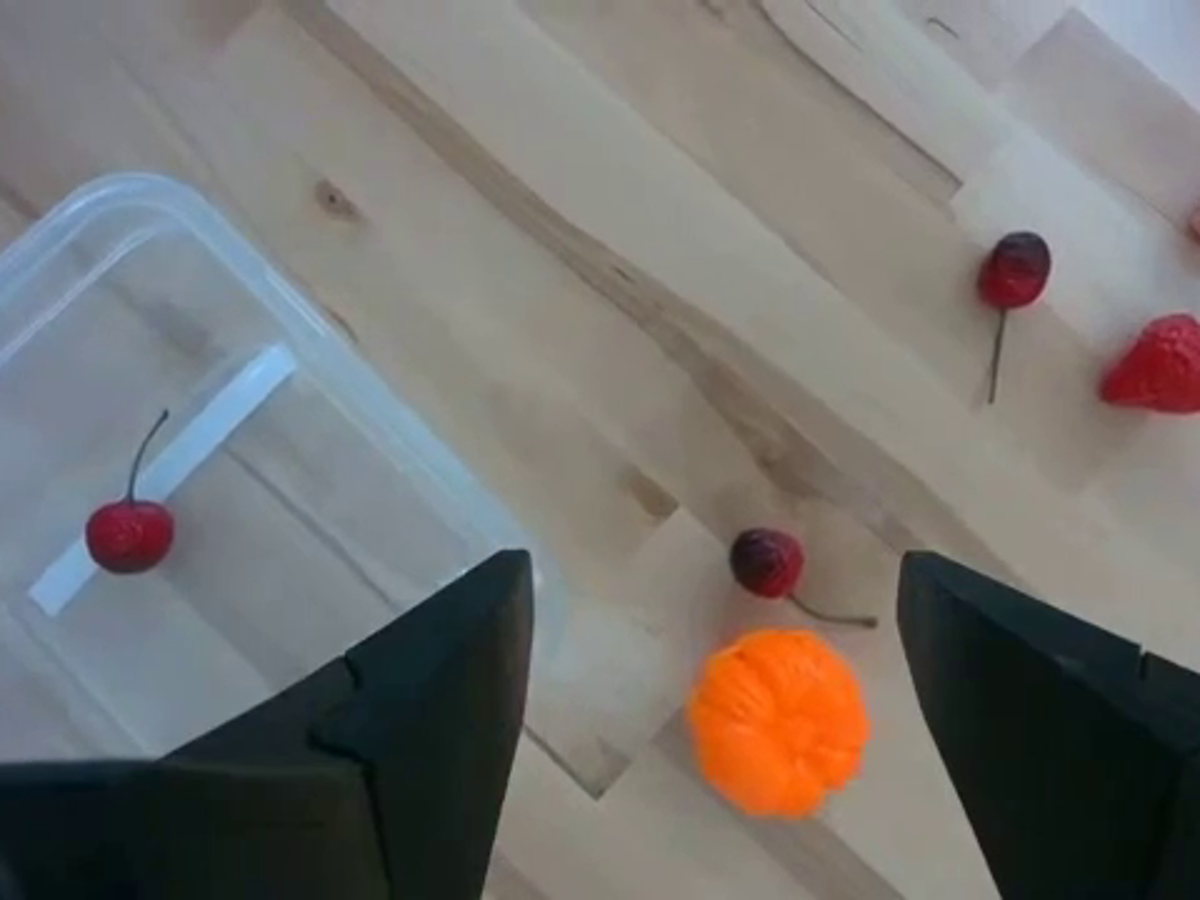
### If the orange ball were mistakenly moved to exactly where the single stemmed cherry @ (128, 531) is, would it shift to the right or left?
left

### Once the picture is given a quarter turn to the right, is the single stemmed cherry @ (128, 531) positioned lower or higher than the dark cherry @ (766, 563)?
higher

### Suppose the image is a map with north at the bottom. Is the single stemmed cherry @ (128, 531) north of the orange ball?
no

